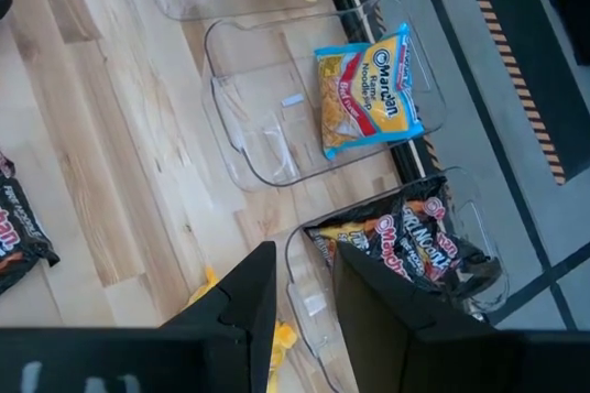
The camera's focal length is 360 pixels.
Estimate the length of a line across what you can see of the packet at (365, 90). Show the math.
Actual size ~ 13.1 cm
Edges: (359, 43), (373, 143)
Size in pixels = sqrt((373 - 359)**2 + (143 - 43)**2) = 101 px
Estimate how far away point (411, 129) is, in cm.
40.8
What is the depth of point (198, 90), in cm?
42.8
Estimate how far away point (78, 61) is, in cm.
38.4
